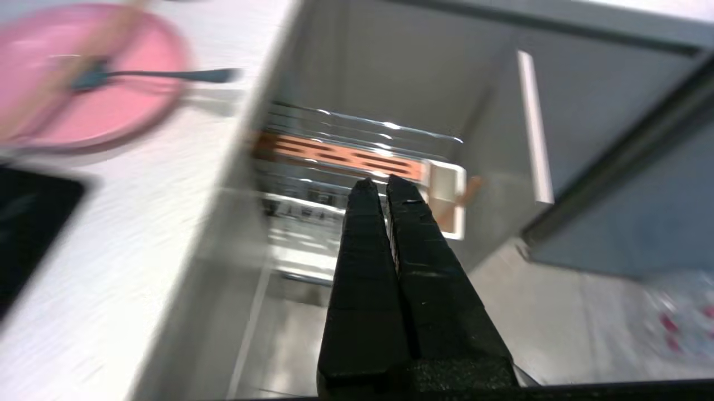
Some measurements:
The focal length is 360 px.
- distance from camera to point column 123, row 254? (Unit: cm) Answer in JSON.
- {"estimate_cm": 28.6}
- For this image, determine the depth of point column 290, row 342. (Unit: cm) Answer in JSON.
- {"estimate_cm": 104.4}
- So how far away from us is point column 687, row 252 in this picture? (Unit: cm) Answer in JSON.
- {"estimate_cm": 102.4}
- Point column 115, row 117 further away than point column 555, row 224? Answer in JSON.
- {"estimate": false}
